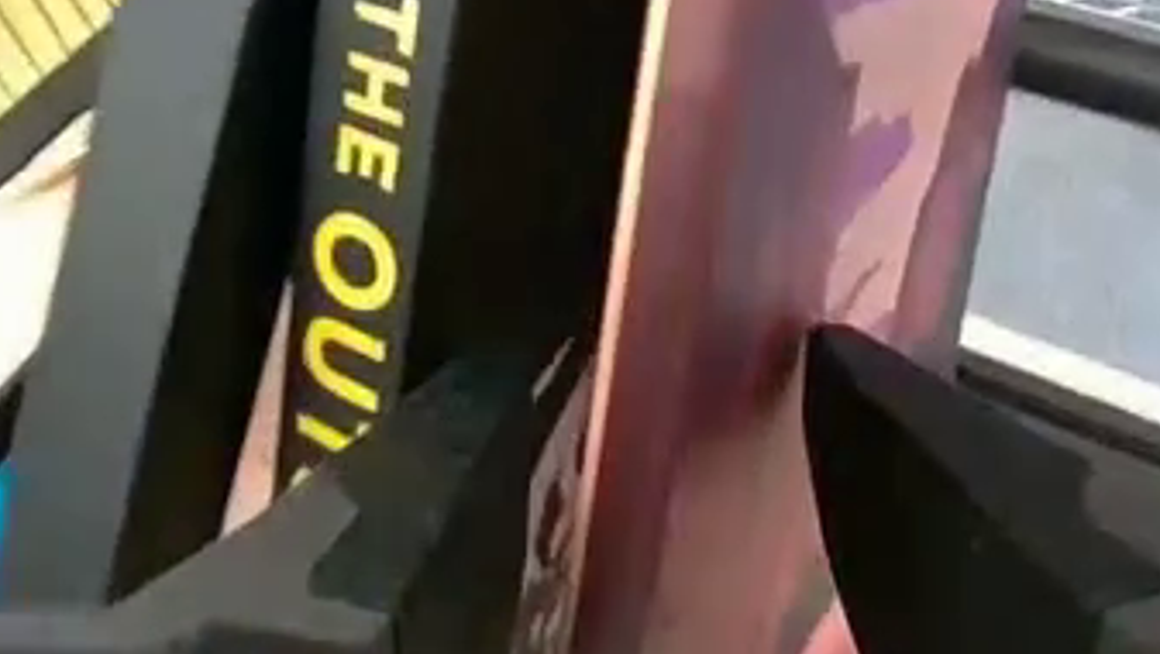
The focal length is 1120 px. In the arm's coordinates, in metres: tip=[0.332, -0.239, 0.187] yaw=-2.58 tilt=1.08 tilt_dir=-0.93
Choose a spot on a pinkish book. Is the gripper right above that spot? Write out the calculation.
Pinkish book: at (807, 53)
Going straight down, the gripper lands at: (689, 376)
Offset right in the picture ≈ 0.013 m
Offset up in the picture ≈ 0.011 m
Picture right, in the arm's axes = (cos(yaw), sin(yaw)) = (cos(-2.58), sin(-2.58)) = (-0.846, -0.533)
Picture up, in the arm's axes = (-sin(yaw), cos(yaw)) = (0.533, -0.846)
Move = offset right × picture right + offset up × picture up = 0.013 × (-0.846, -0.533) + 0.011 × (0.533, -0.846) = (-0.005, -0.016) m
New position = tip + move = (0.332, -0.239) + (-0.005, -0.016) = (0.327, -0.255) m
Length of the move = √((-0.005)² + (-0.016)²) = 0.017 m
Lined up (within 0.02 m)? 0.017 < 0.02, so yes
